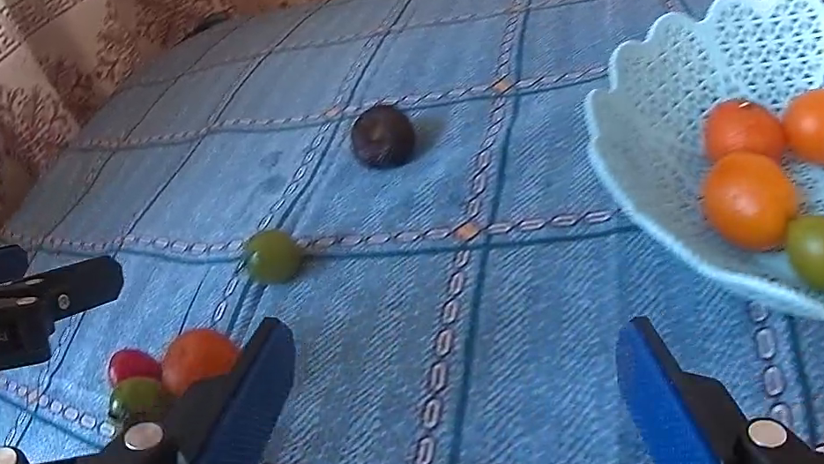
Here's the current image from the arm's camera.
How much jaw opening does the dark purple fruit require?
3.9 centimetres
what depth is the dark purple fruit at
31.5 centimetres
